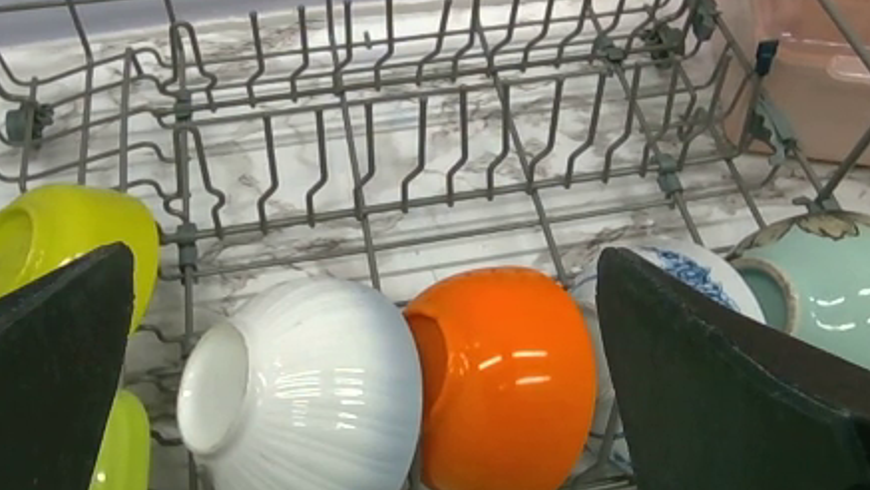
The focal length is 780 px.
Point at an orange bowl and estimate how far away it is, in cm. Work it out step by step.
Position in the image: (500, 335)
Edge pixels: (425, 399), (593, 382)
Size in pixels = √((593 − 425)² + (399 − 382)²) = 169 px
True size ≈ 7.2 cm
Distance = focal length × true size ÷ size in pixels = 780 × 7.2 ÷ 169 = 33.2 cm
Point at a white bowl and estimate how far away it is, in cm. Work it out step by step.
Position in the image: (301, 391)
Edge pixels: (178, 415), (421, 415)
Size in pixels = 421 − 178 = 243 px
True size ≈ 10.2 cm
Distance = focal length × true size ÷ size in pixels = 780 × 10.2 ÷ 243 = 32.7 cm
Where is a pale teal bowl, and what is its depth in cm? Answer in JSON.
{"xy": [837, 277], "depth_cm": 34.9}
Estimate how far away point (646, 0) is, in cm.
66.2
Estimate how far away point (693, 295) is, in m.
0.116
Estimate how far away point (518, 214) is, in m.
0.531
